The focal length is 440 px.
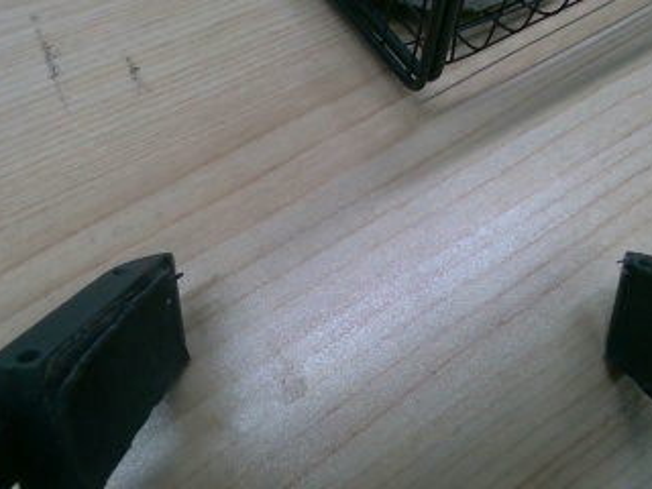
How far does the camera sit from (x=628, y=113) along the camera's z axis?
4.65 inches

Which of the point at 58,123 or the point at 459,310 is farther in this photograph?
the point at 58,123

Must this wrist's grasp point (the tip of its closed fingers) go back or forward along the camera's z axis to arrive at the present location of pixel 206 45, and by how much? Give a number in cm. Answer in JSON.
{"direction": "forward", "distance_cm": 2.3}

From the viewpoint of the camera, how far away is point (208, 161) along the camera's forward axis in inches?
4.66

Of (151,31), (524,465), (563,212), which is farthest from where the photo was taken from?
(151,31)

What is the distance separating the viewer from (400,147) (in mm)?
117

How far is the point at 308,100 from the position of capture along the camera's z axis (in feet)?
0.411

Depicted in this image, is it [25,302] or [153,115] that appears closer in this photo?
[25,302]

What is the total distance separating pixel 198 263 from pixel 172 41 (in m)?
0.075

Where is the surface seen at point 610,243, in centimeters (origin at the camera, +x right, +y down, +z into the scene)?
(6.9, 0.0, 10.3)

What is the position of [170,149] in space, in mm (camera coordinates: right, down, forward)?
(-42, -25, 121)

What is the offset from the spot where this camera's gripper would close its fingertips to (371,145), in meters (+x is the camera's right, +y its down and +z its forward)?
(-0.003, -0.034, 0.005)

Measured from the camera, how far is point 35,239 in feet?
0.366

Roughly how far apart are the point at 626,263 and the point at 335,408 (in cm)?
6.3

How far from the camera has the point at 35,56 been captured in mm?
137

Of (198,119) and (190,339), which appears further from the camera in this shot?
(198,119)

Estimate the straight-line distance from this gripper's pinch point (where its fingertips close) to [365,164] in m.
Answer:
0.029

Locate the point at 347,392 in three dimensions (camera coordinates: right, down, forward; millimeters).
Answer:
(5, 31, 93)

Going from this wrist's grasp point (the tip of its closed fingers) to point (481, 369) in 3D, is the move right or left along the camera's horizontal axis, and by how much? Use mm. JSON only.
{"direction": "right", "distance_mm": 18}

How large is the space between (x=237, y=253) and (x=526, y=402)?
0.237 feet

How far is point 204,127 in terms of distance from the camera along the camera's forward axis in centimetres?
12.3

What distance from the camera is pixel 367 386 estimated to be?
9.3cm

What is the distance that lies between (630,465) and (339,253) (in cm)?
7.4

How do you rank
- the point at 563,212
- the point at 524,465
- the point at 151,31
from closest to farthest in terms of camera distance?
1. the point at 524,465
2. the point at 563,212
3. the point at 151,31

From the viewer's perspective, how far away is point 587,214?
0.106 meters

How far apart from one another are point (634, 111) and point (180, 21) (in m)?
0.138

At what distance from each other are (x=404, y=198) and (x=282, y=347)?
47 millimetres
